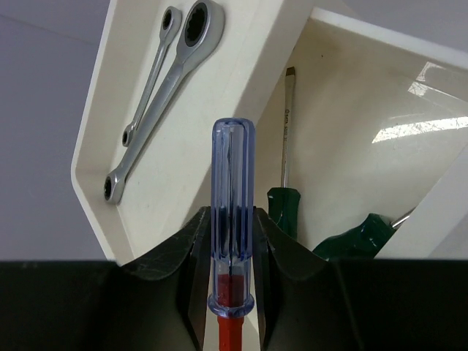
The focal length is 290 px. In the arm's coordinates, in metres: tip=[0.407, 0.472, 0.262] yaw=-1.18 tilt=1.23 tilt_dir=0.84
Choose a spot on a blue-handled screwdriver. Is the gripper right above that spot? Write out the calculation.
Blue-handled screwdriver: pixel (232, 183)
Spot straight below the gripper: (324, 215)
Error right in the image: about 0.016 m (as if seen from straight overhead; perspective puts the point's pixel left of the landing spot)
Error up in the image: about 0.014 m
Image right, in the arm's axes = (cos(yaw), sin(yaw)) = (cos(-1.18), sin(-1.18)) = (0.381, -0.925)
Image up, in the arm's axes = (-sin(yaw), cos(yaw)) = (0.925, 0.381)
Move = error right * image right + error up * image up = 0.016 * (0.381, -0.925) + 0.014 * (0.925, 0.381) = (0.019, -0.009) m
New position = tip + move = (0.407, 0.472) + (0.019, -0.009) = (0.426, 0.463) m
Length of the move = sqrt(0.019^2 + (-0.009)^2) = 0.021 m
Lined up (within 0.02 m)? 0.021 >= 0.02, so no
